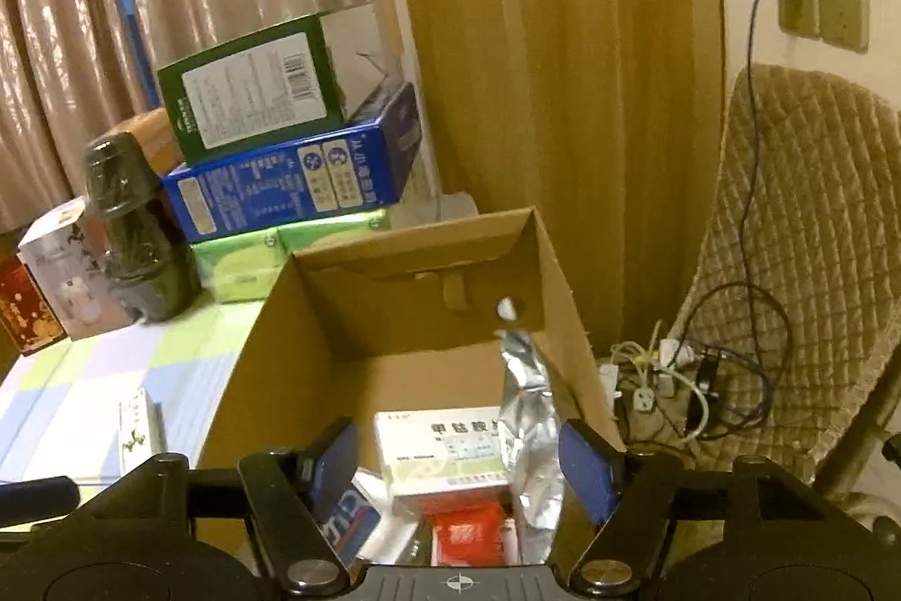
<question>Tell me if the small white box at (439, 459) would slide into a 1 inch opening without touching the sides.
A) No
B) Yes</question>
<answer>A</answer>
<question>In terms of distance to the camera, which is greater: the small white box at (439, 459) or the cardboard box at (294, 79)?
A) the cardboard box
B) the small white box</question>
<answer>A</answer>
